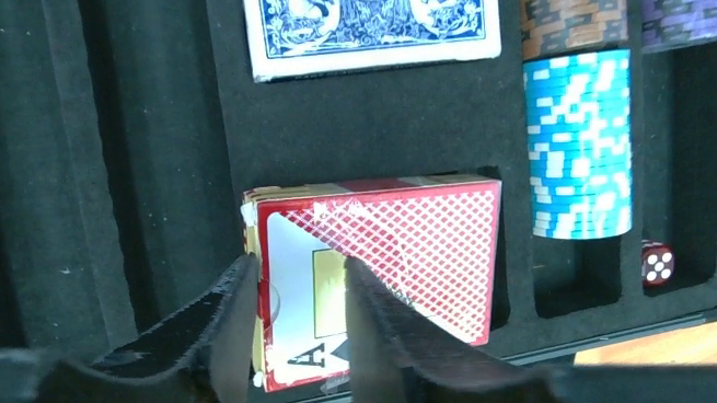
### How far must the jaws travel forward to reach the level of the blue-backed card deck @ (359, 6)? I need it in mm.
The gripper's remaining advance to be level with the blue-backed card deck @ (359, 6) is 73 mm.

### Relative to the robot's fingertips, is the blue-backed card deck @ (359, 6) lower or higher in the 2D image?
The blue-backed card deck @ (359, 6) is higher in the 2D image.

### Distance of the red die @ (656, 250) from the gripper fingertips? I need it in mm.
Right now, the red die @ (656, 250) is 167 mm from the gripper tips.

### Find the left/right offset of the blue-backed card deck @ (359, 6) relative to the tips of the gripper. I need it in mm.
The side offset from the fingertips to the blue-backed card deck @ (359, 6) works out to 19 mm to the right.

